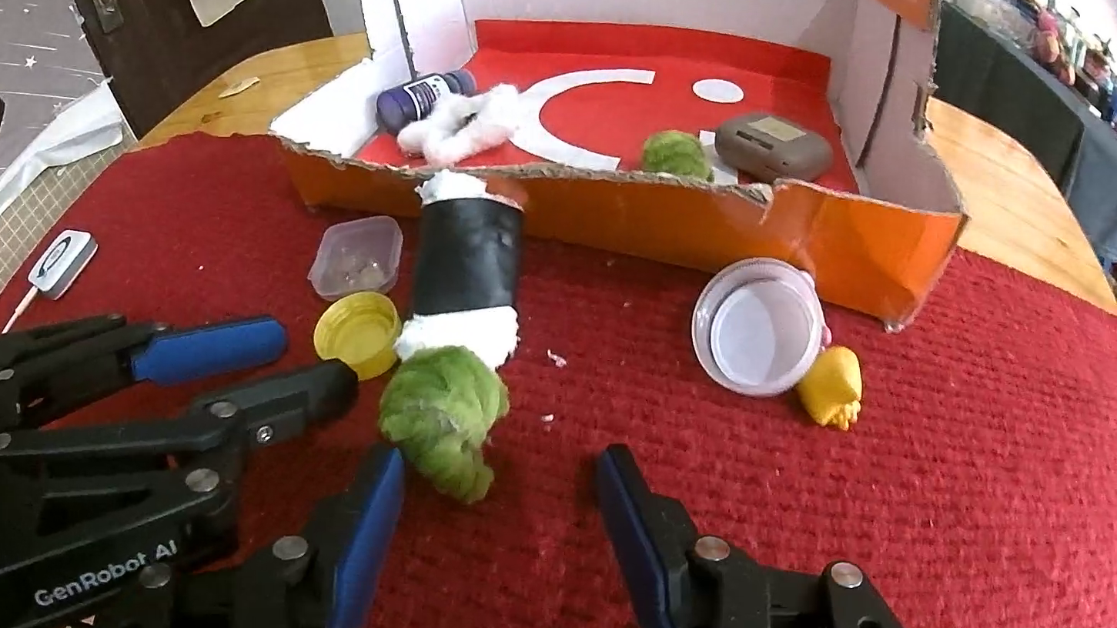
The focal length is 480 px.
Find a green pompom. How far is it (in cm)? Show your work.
Location: (443, 401)
Opposite edges: (411, 463), (496, 374)
Size in the image = sqrt((496 - 411)**2 + (463 - 374)**2) = 123 px
Actual size ~ 3.2 cm
Depth = focal length * actual size / size in the image = 480 * 3.2 / 123 = 12.5 cm
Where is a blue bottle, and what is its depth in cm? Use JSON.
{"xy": [400, 105], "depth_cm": 22.6}
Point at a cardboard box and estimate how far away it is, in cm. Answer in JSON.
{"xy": [875, 248], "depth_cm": 10.6}
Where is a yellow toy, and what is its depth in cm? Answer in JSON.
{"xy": [828, 390], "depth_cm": 11.1}
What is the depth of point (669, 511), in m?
0.084
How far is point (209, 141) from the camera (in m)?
0.324
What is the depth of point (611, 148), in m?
0.212
